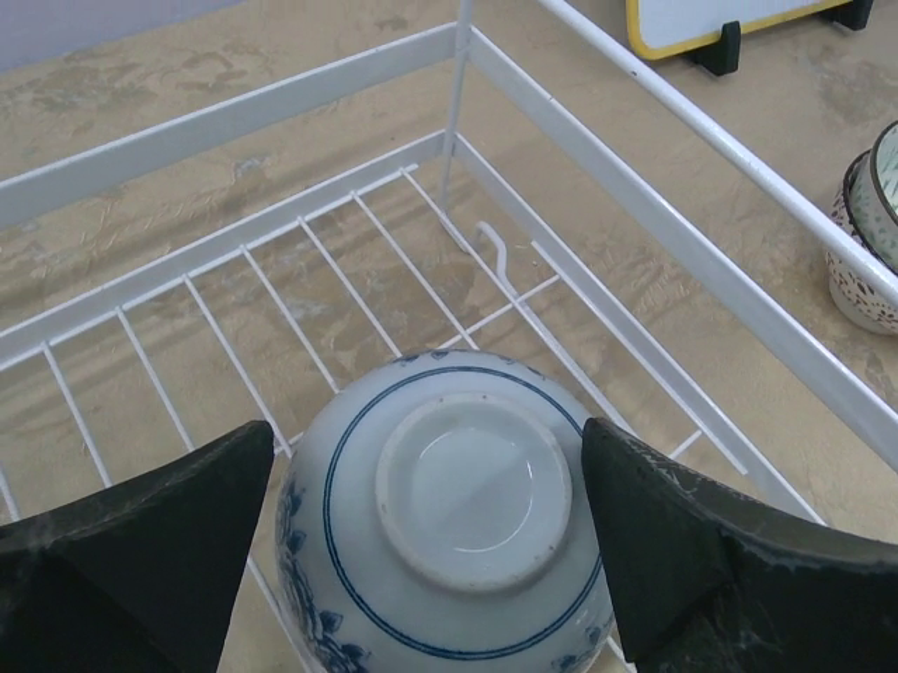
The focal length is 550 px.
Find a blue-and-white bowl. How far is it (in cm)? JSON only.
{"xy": [438, 547], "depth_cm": 12.2}
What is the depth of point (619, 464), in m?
0.117
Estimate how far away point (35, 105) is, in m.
0.310
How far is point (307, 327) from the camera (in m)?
0.261
